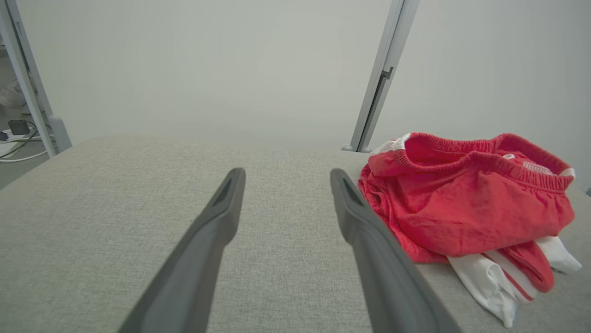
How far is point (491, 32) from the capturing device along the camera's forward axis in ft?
1.93

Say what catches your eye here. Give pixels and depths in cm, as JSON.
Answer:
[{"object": "garment", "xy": [466, 207], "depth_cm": 22.3}]

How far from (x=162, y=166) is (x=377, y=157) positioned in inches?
12.01

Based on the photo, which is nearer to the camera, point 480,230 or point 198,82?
point 480,230

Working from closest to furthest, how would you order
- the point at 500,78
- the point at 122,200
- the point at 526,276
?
the point at 526,276 → the point at 122,200 → the point at 500,78

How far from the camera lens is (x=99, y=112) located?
0.69m

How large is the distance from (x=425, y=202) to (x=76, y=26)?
891 mm

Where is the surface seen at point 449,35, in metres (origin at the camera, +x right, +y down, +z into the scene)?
(0.419, -0.339, 0.596)

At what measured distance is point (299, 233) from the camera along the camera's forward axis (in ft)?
0.82

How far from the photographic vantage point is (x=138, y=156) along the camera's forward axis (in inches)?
13.82

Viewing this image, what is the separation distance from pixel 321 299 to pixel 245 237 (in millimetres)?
95

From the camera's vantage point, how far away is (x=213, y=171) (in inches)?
13.01

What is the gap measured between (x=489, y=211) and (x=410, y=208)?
0.255ft

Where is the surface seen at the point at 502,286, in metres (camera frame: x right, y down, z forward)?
(0.189, 0.114, 0.196)

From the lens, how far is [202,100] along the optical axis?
681mm

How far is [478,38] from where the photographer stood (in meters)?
0.60

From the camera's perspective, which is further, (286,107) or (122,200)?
(286,107)

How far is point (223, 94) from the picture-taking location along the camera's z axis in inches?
26.41
